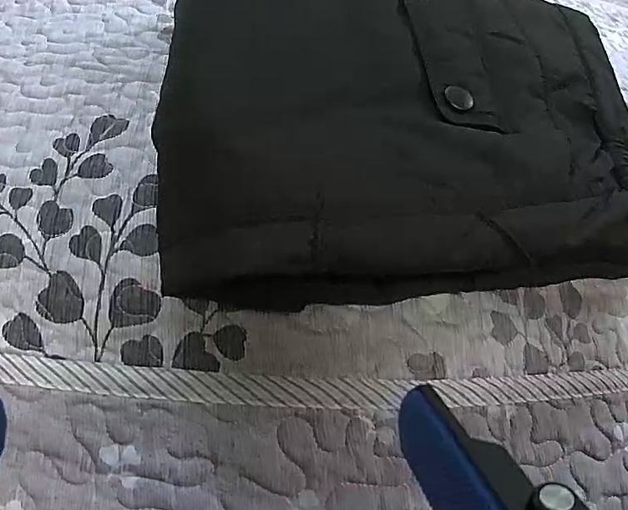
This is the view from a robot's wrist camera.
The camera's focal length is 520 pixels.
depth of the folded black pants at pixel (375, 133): 24.5 centimetres
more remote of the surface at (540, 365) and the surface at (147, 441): The surface at (540, 365)
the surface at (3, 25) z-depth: 34.7 centimetres
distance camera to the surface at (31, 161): 28.2 centimetres
